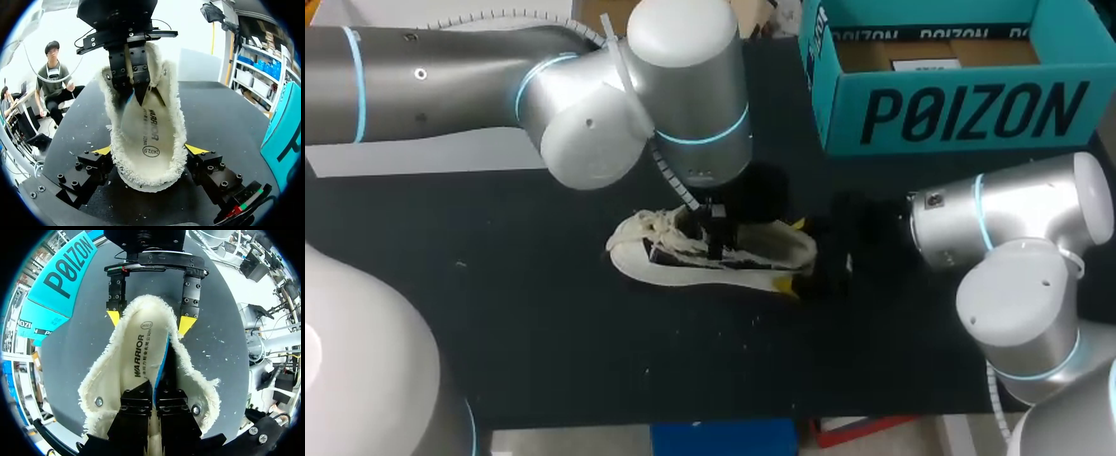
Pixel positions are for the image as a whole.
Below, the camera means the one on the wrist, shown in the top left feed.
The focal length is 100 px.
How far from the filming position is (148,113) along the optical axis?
131 mm

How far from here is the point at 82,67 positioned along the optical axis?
1130 mm

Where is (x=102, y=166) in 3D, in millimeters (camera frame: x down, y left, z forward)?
(47, 41, 69)

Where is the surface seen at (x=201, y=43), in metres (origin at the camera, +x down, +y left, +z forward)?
(-1.236, -0.922, 1.339)

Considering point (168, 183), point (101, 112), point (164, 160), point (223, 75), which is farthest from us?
point (223, 75)

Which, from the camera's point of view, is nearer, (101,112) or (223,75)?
(101,112)

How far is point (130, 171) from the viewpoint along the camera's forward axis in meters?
0.08

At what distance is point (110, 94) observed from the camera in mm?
103

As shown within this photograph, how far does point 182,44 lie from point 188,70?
1387 mm

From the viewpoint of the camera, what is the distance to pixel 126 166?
0.254 feet

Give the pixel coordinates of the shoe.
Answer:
(170, 117)

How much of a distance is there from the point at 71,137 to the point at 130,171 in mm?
135

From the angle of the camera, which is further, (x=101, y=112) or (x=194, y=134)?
(x=101, y=112)

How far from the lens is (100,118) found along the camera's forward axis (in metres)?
0.18

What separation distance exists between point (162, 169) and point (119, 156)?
0.138ft

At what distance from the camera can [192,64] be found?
35.7 cm

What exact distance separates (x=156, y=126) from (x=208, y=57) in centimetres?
43.5

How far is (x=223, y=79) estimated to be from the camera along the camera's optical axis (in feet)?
5.45
